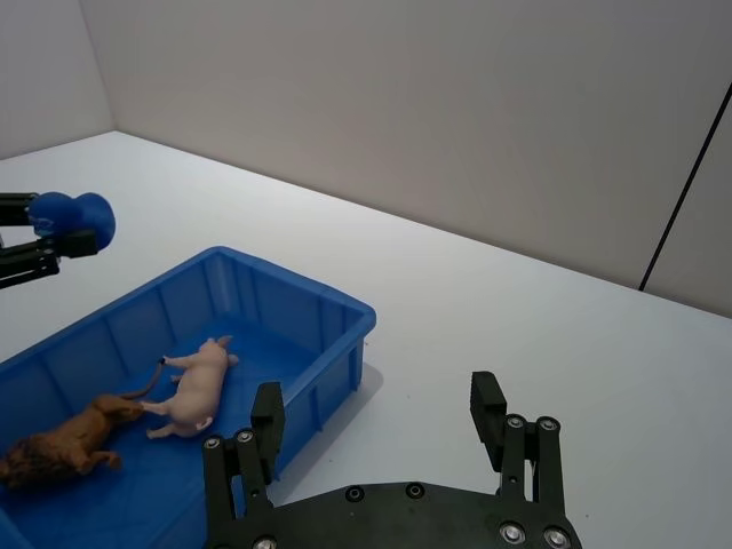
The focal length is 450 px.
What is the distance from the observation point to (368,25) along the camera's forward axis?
1.690ft

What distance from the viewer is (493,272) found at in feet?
1.661

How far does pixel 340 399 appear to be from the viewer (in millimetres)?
350

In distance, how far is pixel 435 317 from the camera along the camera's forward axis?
44.6 centimetres

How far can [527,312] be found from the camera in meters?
0.452

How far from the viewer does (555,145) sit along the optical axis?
0.466m

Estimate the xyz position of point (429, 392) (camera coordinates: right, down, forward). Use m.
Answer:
(0.054, 0.096, 0.368)

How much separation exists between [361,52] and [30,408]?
481mm

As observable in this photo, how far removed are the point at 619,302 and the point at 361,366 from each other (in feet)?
0.952

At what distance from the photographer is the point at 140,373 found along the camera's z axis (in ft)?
1.216

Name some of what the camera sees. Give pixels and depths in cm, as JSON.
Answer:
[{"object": "pig", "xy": [195, 389], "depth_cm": 32.8}, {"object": "lion", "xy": [57, 446], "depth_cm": 27.8}, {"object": "box", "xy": [300, 289], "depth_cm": 36.7}]

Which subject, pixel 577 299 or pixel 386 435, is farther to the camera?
pixel 577 299

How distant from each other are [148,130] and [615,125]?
31.27 inches

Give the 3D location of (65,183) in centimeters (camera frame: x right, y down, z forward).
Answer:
(-46.0, -14.1, 68.9)

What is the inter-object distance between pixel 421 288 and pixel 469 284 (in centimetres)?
5.4

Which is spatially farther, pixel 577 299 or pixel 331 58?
pixel 331 58

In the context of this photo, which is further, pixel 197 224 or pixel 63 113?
pixel 63 113

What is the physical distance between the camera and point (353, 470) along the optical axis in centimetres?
31.0
